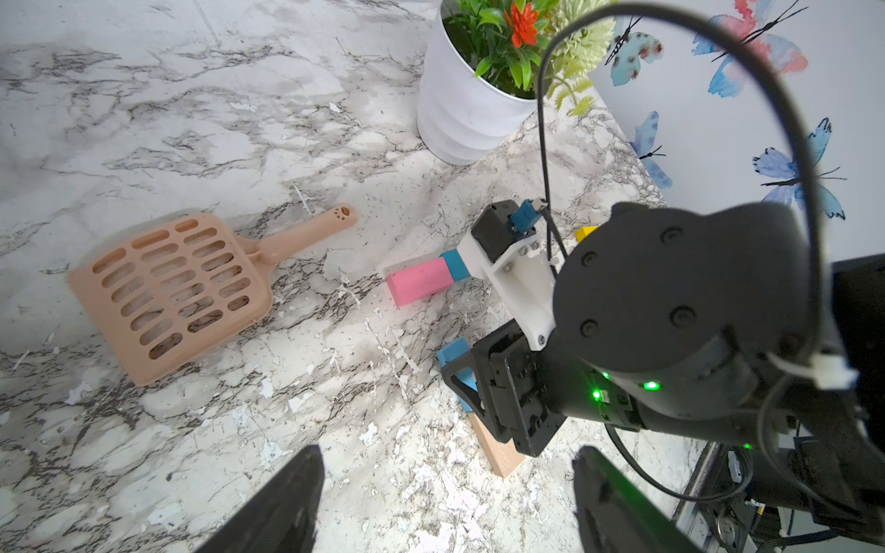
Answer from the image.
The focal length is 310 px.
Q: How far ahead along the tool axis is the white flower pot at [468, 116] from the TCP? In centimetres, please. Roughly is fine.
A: Around 27 cm to go.
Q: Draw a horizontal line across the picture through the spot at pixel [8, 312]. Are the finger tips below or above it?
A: In the picture, the finger tips are below the spot at pixel [8, 312].
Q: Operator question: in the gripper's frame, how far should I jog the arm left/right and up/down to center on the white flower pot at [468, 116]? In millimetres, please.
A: You'd move 22 mm right and 86 mm up.
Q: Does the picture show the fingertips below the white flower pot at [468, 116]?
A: Yep.
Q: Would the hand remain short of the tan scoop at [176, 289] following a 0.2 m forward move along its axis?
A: nope
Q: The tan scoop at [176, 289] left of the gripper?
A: yep
